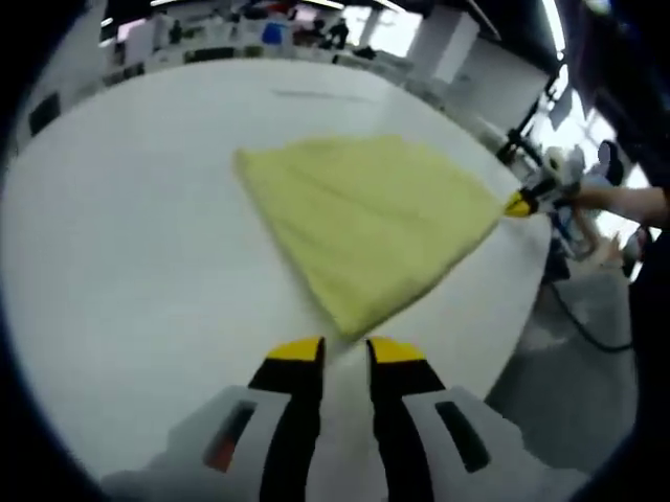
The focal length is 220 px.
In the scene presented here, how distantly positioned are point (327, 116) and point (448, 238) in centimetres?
29.1

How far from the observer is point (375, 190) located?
0.793ft

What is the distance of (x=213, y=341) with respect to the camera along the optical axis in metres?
0.110

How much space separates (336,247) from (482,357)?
168mm

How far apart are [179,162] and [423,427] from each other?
0.947 feet

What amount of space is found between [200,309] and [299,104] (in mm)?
394

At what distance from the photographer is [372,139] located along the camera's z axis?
327 millimetres

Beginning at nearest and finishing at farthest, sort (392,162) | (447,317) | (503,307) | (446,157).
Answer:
(447,317) < (503,307) < (392,162) < (446,157)

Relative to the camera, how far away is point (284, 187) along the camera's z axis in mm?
199

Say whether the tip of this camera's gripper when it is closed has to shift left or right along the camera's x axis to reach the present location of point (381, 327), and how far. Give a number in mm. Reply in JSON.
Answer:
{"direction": "right", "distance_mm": 30}

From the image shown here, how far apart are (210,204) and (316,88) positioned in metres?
0.471

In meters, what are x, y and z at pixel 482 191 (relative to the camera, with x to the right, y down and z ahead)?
(0.270, -0.104, 0.365)

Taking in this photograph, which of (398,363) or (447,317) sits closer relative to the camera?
(398,363)

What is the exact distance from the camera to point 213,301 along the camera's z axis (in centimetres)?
12.5

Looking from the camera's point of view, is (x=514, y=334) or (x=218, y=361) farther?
(x=514, y=334)

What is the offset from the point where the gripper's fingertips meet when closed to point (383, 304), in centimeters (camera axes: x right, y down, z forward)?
(3.3, -0.6, 3.6)

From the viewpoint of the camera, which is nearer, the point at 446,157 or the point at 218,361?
the point at 218,361

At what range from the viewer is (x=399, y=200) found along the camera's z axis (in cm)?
24.7

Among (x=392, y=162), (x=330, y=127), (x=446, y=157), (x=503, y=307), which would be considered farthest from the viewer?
(x=446, y=157)

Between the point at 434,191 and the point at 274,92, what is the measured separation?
383 millimetres

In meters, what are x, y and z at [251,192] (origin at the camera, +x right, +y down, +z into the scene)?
(-0.084, -0.048, 0.189)

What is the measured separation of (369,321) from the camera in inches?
5.84

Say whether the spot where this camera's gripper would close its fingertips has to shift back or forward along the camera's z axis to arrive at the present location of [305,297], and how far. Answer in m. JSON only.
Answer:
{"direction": "forward", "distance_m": 0.024}

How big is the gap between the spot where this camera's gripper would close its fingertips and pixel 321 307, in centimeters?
2.6

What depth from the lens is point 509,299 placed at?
212mm

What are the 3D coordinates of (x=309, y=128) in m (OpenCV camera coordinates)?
(-0.051, -0.177, 0.301)

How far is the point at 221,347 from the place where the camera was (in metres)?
0.110
